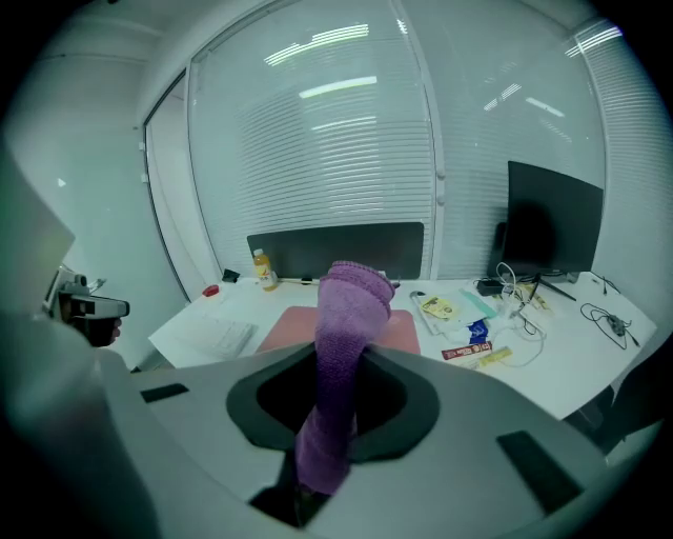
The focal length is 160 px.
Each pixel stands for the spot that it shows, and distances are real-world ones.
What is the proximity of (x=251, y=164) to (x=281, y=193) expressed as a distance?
0.209 meters

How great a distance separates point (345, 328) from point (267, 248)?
734 mm

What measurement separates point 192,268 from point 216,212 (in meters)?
1.564

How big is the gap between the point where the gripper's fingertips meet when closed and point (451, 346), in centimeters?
39.9

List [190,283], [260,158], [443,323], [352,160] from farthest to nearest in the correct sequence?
[190,283] → [260,158] → [352,160] → [443,323]

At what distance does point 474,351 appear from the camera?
0.292 meters

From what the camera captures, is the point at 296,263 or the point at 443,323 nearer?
the point at 443,323

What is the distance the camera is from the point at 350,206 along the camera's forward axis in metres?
0.592

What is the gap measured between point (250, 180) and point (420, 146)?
716mm

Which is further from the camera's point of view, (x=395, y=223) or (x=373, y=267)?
(x=373, y=267)

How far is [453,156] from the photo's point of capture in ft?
1.370

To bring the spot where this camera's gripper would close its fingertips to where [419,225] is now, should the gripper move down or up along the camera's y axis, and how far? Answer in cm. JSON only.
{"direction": "up", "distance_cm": 20.1}

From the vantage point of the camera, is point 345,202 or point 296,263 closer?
point 345,202

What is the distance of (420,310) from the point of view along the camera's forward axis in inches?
16.83

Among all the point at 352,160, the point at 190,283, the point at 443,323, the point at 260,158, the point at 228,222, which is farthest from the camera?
the point at 190,283

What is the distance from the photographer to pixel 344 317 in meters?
0.094

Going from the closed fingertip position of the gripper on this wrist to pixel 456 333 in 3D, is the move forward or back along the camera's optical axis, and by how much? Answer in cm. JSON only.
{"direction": "forward", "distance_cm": 22.7}

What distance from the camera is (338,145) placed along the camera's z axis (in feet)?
1.661

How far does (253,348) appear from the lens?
0.411 metres

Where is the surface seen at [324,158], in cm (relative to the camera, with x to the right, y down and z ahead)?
(-4.7, -41.2, 53.7)

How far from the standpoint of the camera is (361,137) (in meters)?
0.476

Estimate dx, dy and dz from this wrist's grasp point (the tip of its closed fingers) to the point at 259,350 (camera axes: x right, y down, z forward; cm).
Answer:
(-21.7, 18.7, 29.9)

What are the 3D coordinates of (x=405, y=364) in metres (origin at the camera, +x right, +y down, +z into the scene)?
(0.033, 0.047, 0.067)

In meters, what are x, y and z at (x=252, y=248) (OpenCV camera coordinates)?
(-0.425, -0.092, 0.753)

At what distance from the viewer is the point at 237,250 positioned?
0.823 meters

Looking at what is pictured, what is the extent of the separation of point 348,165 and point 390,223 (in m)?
0.265

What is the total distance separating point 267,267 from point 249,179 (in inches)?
16.72
